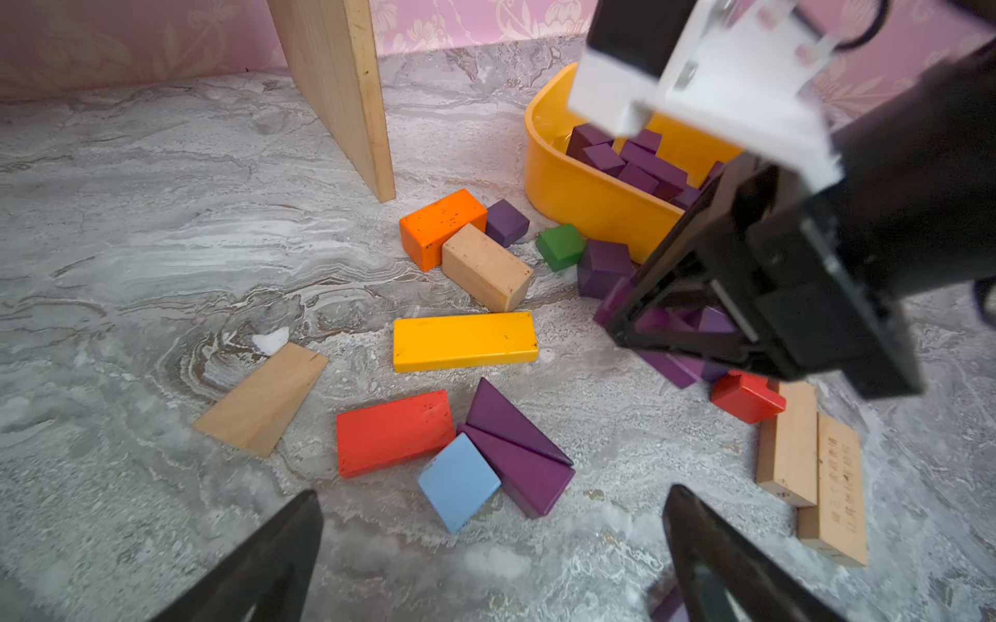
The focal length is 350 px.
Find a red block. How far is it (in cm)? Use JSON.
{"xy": [394, 431], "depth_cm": 18.8}
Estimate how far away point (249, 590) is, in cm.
6.8
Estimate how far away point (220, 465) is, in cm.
18.3
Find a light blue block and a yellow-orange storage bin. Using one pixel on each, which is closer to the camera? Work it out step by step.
Light blue block: at (458, 482), depth ≈ 16.5 cm
Yellow-orange storage bin: at (582, 200), depth ≈ 26.3 cm
Comparison: 16.5 < 26.3
Closer: light blue block
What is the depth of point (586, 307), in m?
0.263
